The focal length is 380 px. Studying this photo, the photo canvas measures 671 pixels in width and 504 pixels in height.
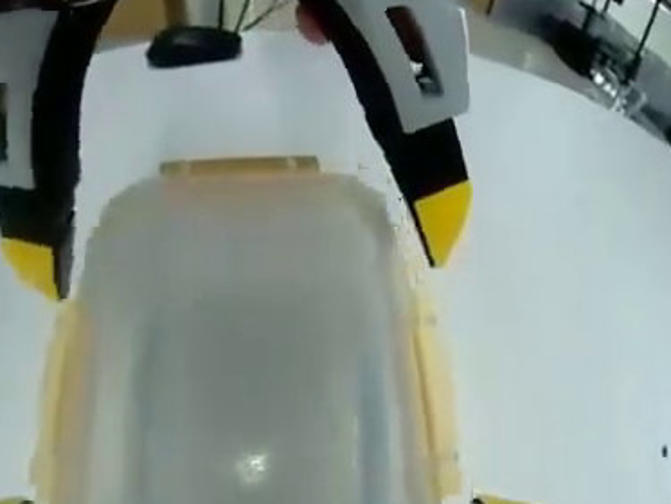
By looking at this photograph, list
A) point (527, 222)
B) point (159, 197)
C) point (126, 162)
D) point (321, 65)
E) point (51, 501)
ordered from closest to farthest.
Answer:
point (51, 501), point (159, 197), point (126, 162), point (527, 222), point (321, 65)

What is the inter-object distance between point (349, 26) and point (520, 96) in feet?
1.474

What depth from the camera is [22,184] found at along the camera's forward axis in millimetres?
80

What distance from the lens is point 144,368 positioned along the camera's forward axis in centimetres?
15.3

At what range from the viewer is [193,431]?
5.48 inches

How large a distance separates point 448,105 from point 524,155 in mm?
287

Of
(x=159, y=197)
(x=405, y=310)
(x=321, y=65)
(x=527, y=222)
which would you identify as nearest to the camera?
(x=405, y=310)

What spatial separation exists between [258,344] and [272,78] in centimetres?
26.6

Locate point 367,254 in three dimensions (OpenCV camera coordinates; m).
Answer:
(0.018, 0.001, 0.213)

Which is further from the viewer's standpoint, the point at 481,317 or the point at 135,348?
the point at 481,317

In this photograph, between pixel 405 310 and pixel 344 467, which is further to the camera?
pixel 405 310

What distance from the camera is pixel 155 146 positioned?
25.5cm

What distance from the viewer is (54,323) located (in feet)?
0.529

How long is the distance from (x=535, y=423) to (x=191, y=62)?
40.9 centimetres

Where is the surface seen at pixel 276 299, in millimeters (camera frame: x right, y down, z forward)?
(-29, 23, 185)

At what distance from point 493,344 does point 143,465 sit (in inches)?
7.43

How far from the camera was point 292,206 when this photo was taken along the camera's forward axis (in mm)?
226

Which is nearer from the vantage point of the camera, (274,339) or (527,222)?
(274,339)

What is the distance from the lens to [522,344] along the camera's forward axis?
0.203m

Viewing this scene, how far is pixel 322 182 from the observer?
0.246 metres

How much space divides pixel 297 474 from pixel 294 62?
0.366m

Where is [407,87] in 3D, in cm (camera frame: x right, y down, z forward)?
(1.9, -4.0, 8.7)

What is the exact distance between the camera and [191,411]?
0.473 feet
